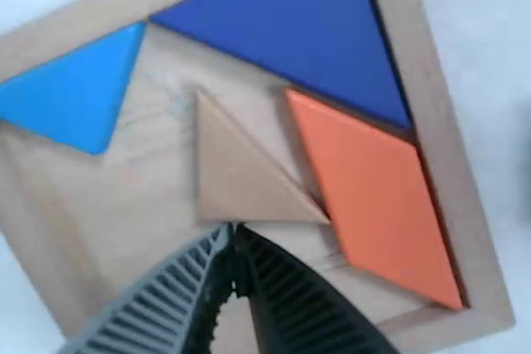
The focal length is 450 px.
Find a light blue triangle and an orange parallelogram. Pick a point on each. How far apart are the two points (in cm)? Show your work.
Light blue triangle: pixel (66, 94), depth ≈ 10.6 cm
Orange parallelogram: pixel (373, 189), depth ≈ 10.9 cm
Offset in the image plane ≈ 7.7 cm
Depth offset = 10.9 - 10.6 = 0.3 cm
Straight-line distance = √(offset in the image plane² + depth offset²) = √(7.7² + 0.3²) = 7.7 cm
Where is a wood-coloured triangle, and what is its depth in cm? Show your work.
Position in the image: (239, 172)
Opposite edges: (201, 217), (267, 152)
Size in pixels = √((267 - 201)² + (217 - 152)²) = 93 px
Actual size ≈ 2.5 cm
Distance = focal length × actual size / size in pixels = 450 × 2.5 / 93 = 12.1 cm
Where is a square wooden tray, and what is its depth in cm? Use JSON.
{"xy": [440, 133], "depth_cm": 10.6}
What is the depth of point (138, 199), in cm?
11.9
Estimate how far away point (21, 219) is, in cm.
11.6
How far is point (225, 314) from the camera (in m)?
0.127
